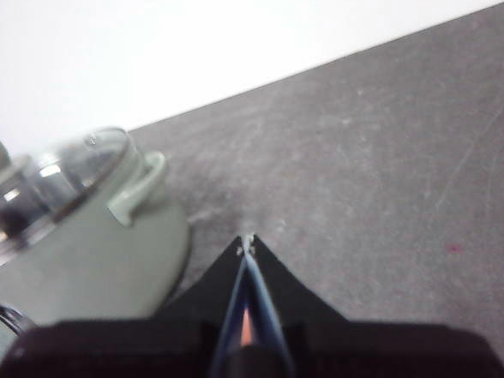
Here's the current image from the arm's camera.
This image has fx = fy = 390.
Along where the gripper points, the separation between its tips and the lid at (20, 195) is 8.5 inches.
To be in line with the lid at (20, 195), the fingertips should slide 8.3 inches to the left.
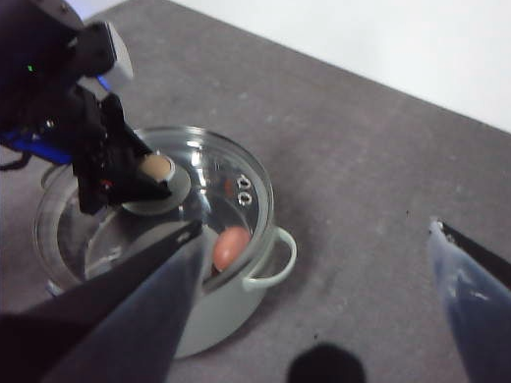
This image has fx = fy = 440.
Along where the gripper points, the separation between its tips and the egg at (231, 243) is 12.9 inches.
To be in line with the egg at (231, 243), the fingertips should slide 4.0 inches to the left.
